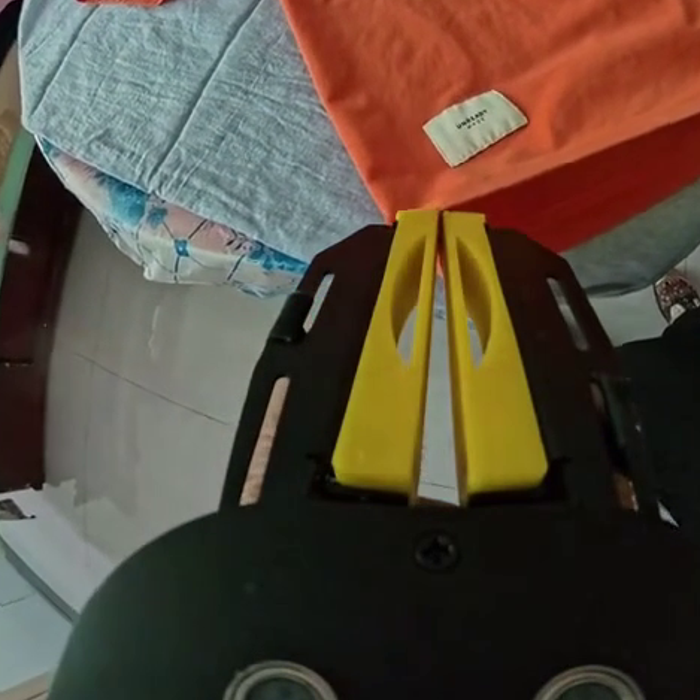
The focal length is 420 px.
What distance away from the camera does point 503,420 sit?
7.2 cm

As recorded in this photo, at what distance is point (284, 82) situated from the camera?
31.2cm

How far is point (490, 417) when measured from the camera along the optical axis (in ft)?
0.238

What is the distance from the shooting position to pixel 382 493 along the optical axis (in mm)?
69

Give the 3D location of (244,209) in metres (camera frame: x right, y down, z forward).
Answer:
(-0.086, -0.105, 0.318)

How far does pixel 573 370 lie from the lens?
0.244ft

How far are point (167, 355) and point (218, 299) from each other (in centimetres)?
33.6

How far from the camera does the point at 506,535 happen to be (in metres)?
0.055

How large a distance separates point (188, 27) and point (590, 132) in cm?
42.3

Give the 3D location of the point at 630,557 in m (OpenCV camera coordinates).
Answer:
(0.036, 0.032, 0.049)

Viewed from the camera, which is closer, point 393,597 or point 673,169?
point 393,597

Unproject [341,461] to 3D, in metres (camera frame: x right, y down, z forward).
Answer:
(-0.002, 0.019, 0.071)

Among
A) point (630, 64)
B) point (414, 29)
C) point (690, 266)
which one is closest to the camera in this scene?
point (630, 64)

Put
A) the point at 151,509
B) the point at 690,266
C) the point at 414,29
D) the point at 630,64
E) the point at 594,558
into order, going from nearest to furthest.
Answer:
the point at 594,558
the point at 630,64
the point at 414,29
the point at 690,266
the point at 151,509

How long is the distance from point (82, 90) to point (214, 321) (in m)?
1.177

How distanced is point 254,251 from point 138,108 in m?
0.231

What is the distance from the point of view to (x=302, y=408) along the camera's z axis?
0.256ft

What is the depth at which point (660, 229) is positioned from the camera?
22.4cm

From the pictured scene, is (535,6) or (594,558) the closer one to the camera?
(594,558)

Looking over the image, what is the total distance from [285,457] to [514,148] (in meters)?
0.258

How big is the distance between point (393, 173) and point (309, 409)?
0.239 m

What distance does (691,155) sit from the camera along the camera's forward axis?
201 mm
